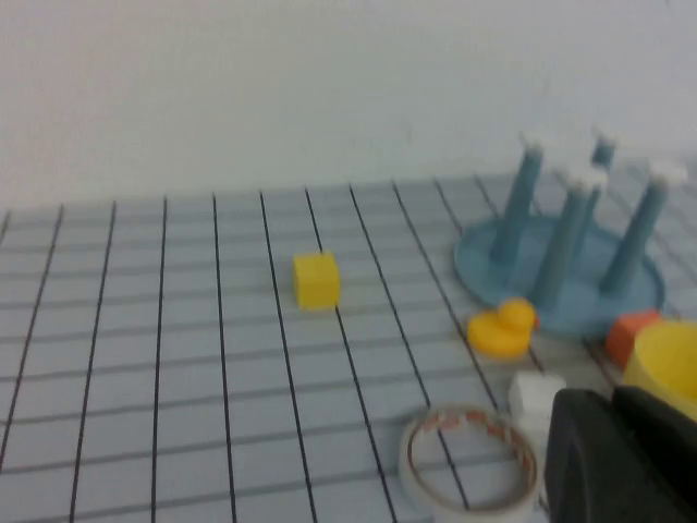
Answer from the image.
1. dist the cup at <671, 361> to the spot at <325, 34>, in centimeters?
Around 38.8 centimeters.
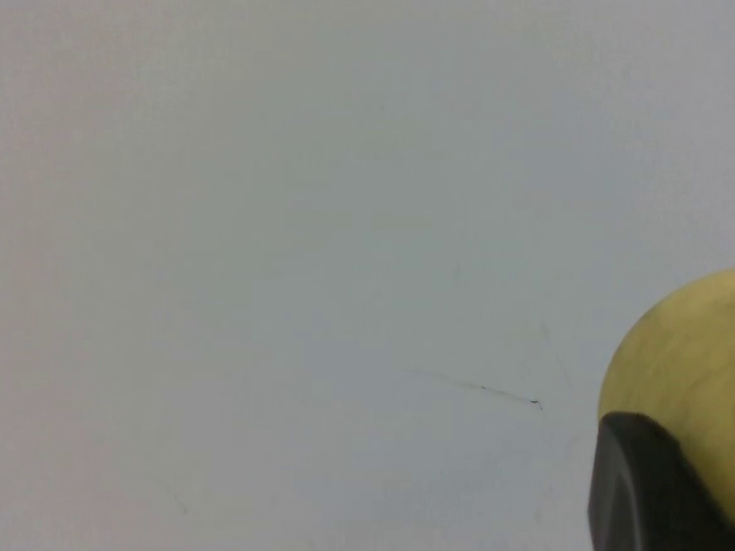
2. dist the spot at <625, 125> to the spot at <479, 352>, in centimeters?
Around 18.5 centimeters.
